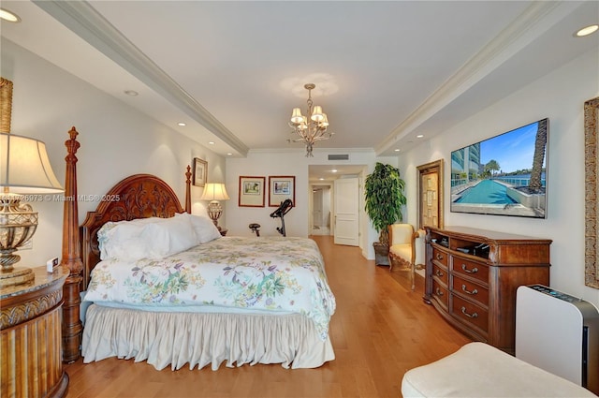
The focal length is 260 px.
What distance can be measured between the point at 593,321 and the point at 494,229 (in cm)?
119

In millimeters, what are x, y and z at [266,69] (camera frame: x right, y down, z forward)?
(-302, -1172, 2340)

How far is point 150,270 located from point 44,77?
1.64m

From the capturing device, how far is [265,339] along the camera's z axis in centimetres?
204

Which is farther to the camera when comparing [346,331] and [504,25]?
[346,331]

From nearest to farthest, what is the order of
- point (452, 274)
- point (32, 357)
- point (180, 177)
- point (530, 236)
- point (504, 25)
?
point (32, 357)
point (504, 25)
point (530, 236)
point (452, 274)
point (180, 177)

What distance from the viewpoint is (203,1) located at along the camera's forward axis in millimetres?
1562

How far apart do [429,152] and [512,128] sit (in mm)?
1740

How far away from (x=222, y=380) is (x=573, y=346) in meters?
2.28

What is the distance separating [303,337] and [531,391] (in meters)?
1.37

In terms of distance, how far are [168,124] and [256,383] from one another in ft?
10.1

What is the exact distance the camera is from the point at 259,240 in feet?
11.0

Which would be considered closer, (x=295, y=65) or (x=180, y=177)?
(x=295, y=65)

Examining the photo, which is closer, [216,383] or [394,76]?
[216,383]

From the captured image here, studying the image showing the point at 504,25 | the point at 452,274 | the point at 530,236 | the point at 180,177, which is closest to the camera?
the point at 504,25

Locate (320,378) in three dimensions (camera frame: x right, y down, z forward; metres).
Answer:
(0.15, 1.30, 1.87)

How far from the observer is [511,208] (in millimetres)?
2365

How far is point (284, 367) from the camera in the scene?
1.98m

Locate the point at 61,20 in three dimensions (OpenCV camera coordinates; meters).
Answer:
(-1.38, -1.04, 1.50)

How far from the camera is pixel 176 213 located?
354cm

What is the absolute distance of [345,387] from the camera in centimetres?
178

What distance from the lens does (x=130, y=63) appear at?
2.06 metres

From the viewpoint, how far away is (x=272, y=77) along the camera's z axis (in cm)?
247
